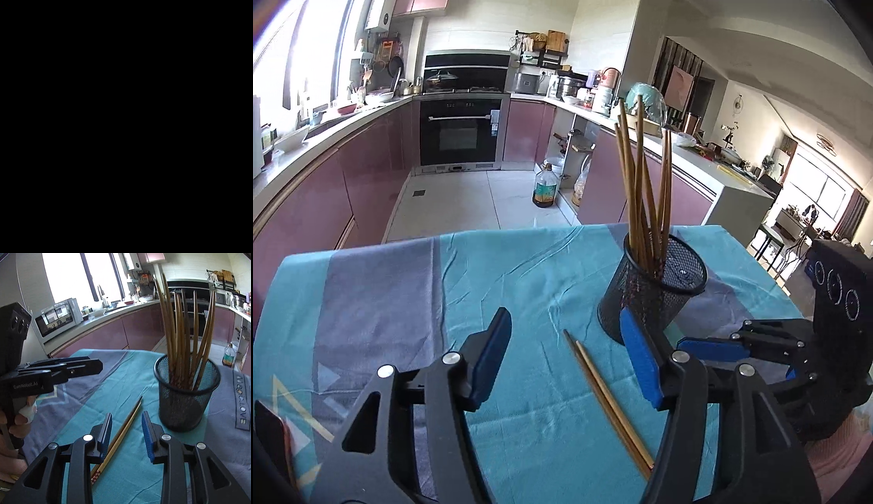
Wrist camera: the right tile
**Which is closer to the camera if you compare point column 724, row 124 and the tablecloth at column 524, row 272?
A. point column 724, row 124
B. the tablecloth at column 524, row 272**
B. the tablecloth at column 524, row 272

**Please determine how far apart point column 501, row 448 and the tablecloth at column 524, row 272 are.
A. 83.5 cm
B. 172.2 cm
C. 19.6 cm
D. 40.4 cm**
C. 19.6 cm

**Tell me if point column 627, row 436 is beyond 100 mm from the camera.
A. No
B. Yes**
B. Yes

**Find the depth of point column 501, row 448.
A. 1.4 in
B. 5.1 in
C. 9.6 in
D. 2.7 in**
B. 5.1 in

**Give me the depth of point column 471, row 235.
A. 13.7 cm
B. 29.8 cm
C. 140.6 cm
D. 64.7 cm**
B. 29.8 cm

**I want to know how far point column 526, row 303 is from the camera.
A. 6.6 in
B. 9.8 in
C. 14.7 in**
B. 9.8 in

